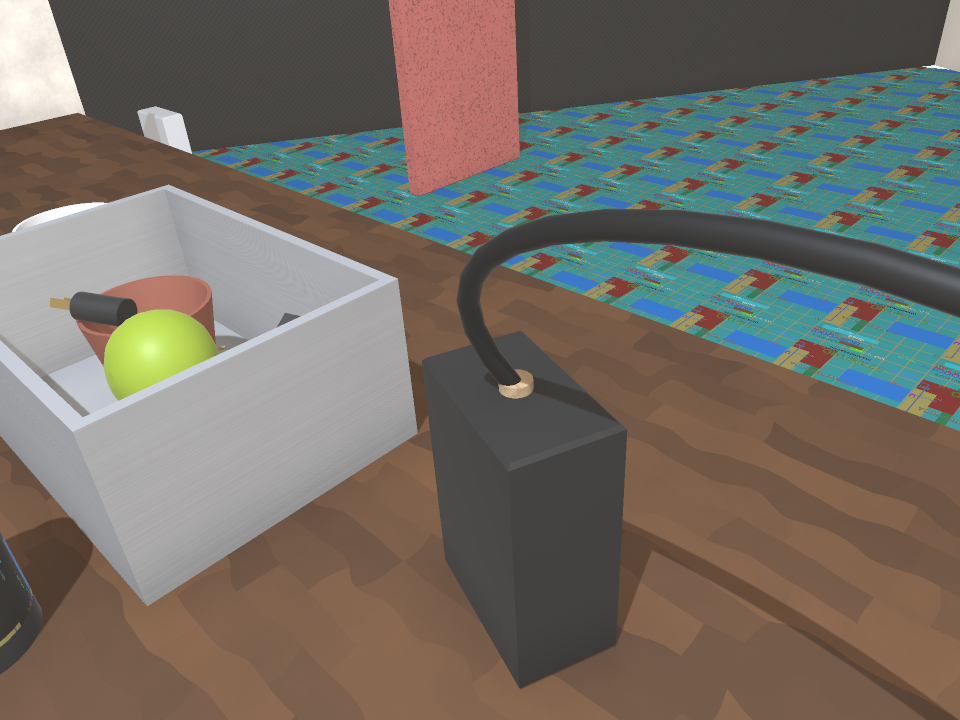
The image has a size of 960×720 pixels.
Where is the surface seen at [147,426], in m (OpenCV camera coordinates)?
(-0.166, 0.033, 0.384)

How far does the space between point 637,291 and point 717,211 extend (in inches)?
24.67

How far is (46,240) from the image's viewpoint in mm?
595

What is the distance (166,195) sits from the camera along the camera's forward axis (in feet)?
2.135

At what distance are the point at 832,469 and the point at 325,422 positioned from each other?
317mm

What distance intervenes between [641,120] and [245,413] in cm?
328.1

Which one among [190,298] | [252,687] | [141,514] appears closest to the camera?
[252,687]

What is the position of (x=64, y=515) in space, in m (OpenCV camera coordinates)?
(-0.263, 0.099, 0.488)

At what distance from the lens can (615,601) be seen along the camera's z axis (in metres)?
0.363

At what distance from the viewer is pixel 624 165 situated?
9.527 ft

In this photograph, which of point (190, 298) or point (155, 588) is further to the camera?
point (190, 298)

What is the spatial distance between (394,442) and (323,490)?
0.060 m

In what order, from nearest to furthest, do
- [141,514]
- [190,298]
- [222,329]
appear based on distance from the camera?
[141,514] < [190,298] < [222,329]

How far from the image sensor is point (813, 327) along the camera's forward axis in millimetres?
1830

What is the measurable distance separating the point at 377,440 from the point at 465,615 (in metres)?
0.147

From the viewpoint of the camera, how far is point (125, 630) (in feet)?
1.338

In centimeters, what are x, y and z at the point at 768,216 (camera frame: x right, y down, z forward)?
(90.4, -45.0, 241.1)

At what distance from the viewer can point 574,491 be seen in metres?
0.314

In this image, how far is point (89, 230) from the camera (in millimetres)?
616

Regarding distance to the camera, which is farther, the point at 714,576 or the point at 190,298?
the point at 190,298

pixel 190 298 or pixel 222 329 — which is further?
pixel 222 329

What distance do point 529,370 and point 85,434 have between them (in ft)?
0.692

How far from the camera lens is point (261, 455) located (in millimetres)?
444
